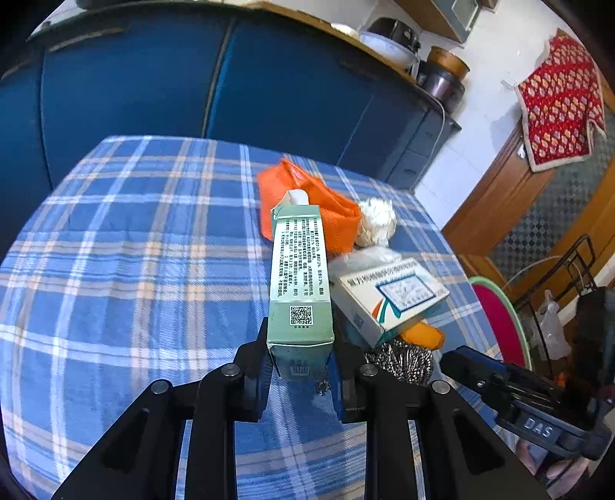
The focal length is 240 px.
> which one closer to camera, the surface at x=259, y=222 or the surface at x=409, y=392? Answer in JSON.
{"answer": "surface at x=409, y=392"}
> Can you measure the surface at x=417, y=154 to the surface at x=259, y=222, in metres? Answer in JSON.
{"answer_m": 1.095}
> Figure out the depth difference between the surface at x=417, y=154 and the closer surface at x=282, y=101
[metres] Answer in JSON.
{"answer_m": 0.511}
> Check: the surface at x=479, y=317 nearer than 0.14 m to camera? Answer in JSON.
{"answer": false}
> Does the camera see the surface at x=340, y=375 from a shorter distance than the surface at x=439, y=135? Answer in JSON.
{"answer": true}
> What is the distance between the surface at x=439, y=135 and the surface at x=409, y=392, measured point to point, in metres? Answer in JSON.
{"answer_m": 1.290}
